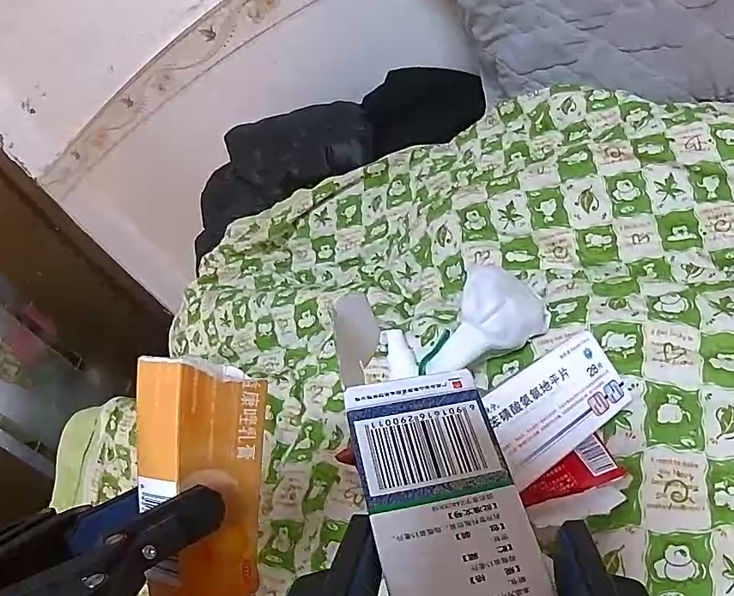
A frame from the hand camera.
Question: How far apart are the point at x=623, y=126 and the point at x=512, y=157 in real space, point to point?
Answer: 14.9 centimetres

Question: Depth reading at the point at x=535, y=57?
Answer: 58.6 centimetres

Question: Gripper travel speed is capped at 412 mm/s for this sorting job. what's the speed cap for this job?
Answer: The speed cap is 412 mm/s.

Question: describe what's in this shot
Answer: Several medicine-style boxes, including an orange one and one with a large barcode, sit with a white bundled item on a green and white patterned bed cover, with black gripper parts at the bottom edge.

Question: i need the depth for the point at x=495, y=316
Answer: 33.5 centimetres

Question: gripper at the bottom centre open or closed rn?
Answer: Partly open, jaws apart around a box

